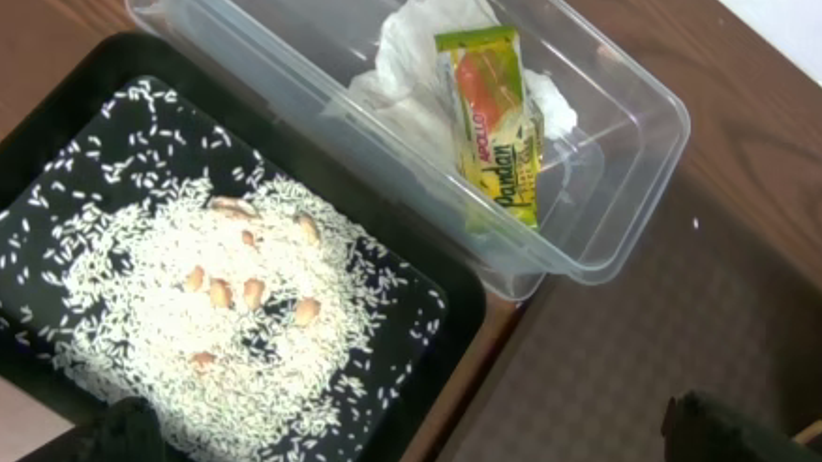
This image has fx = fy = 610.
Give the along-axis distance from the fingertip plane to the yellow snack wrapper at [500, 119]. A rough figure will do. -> About 31 centimeters, forward only.
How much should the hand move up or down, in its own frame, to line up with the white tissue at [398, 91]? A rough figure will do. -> The up/down move of the end effector in its own frame that lines it up with the white tissue at [398, 91] is 3 centimeters down.
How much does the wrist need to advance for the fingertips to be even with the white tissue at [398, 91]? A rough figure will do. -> Around 33 centimeters forward.
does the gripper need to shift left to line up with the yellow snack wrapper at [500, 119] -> nope
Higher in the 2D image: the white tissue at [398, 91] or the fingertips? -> In the 2D image, the white tissue at [398, 91] appears higher than the fingertips.
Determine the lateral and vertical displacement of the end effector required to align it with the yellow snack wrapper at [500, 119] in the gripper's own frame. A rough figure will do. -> The gripper should go 6 centimeters right and 5 centimeters down.
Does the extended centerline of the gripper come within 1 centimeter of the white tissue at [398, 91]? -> nope
